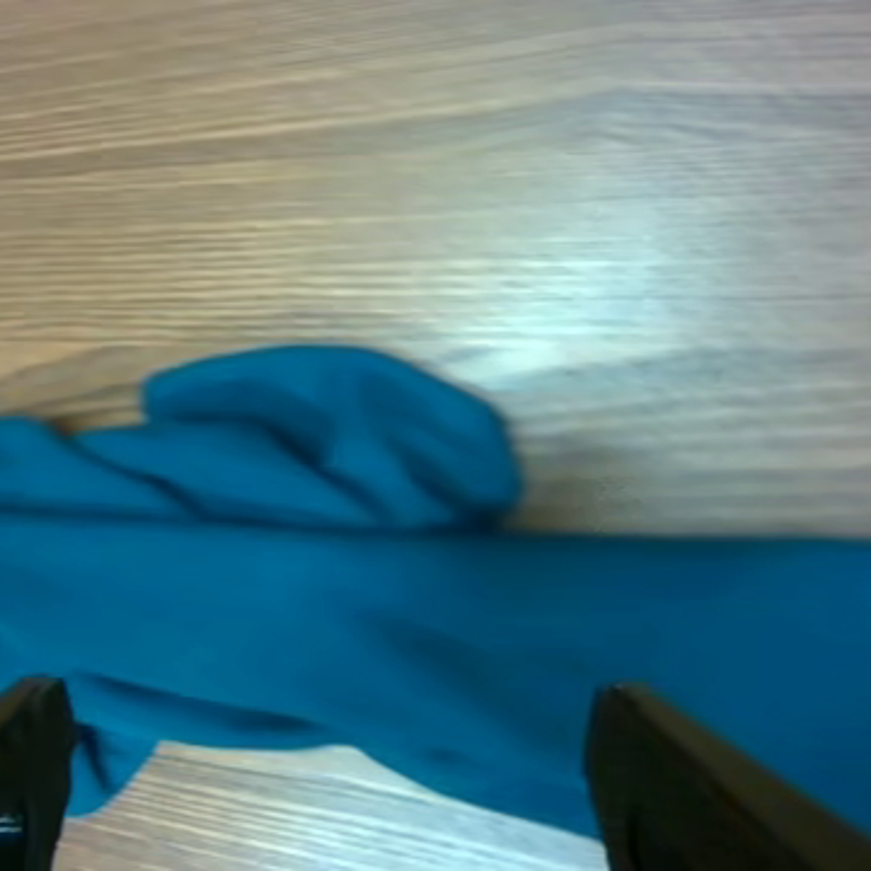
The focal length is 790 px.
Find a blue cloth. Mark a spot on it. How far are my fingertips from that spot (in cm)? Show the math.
Where the fingertips would meet: at (325, 719), depth ~ 9.5 cm
Blue cloth: at (240, 560), depth ~ 31.6 cm
Ahead = object depth - fingertip depth = 31.6 - 9.5 = 22.1 cm
Right of the fingertips ~ -3.4 cm
Down from the fingertips ~ 1.7 cm
Straight-line distance = sqrt(ahead**2 + right**2 + down**2) = sqrt(22.1**2 + (-3.4)**2 + 1.7**2) = 22.4 cm
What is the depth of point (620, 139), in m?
0.31
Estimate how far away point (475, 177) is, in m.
0.32
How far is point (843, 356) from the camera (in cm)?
28.6
